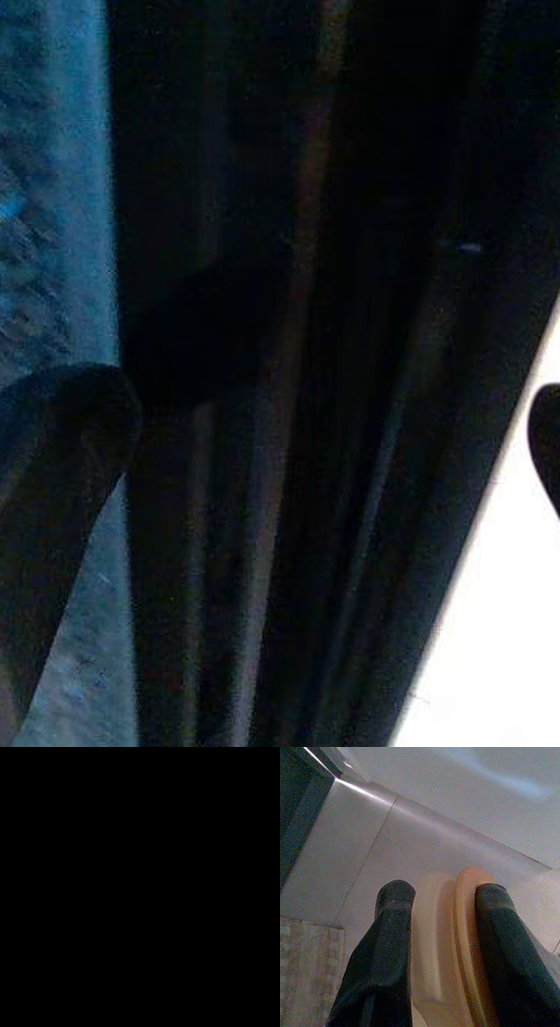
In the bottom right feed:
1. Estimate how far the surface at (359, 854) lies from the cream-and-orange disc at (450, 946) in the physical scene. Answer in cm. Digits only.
68.3
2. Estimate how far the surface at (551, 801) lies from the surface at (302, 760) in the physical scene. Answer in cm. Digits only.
58.4
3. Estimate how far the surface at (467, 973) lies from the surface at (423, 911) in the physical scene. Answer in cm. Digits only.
2.4
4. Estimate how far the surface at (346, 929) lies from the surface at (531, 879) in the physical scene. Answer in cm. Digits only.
54.5
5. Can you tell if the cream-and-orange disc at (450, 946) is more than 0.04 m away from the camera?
yes
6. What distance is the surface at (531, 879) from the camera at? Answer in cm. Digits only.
63.9
